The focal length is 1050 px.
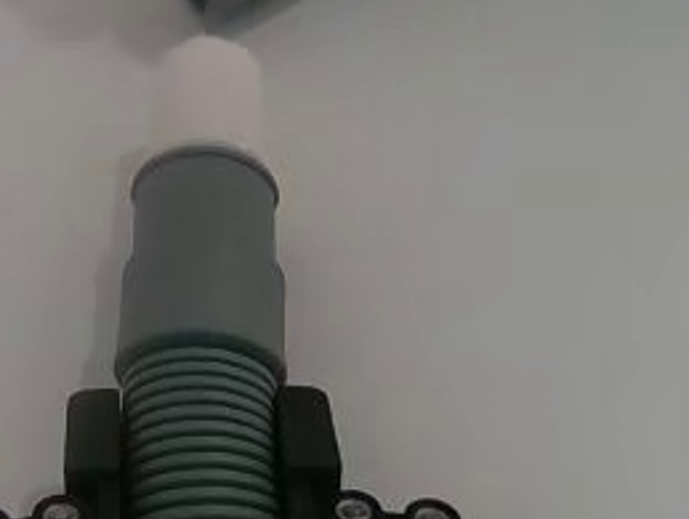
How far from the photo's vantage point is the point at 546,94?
23.2 centimetres

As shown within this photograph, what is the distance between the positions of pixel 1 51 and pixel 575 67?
126mm

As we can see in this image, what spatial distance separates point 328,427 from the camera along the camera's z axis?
0.493 ft

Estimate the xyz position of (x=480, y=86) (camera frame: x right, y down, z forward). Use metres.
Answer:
(0.028, -0.036, 0.232)

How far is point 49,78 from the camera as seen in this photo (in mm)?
225

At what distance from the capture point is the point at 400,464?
0.552ft

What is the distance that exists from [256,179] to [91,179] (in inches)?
1.87

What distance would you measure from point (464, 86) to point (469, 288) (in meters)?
0.056

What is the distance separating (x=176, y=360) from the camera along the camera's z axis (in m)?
0.151

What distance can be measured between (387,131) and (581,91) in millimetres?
44

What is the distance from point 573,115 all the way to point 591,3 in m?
0.040

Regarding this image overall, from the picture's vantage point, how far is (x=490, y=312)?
0.626ft

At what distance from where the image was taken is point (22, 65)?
0.227 m

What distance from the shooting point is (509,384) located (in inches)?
7.14

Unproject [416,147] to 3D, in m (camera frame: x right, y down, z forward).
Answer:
(0.014, -0.022, 0.218)

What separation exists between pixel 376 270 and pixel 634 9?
10.1 cm

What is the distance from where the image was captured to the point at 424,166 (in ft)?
0.703

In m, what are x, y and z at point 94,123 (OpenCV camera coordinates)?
(-0.052, -0.028, 0.216)
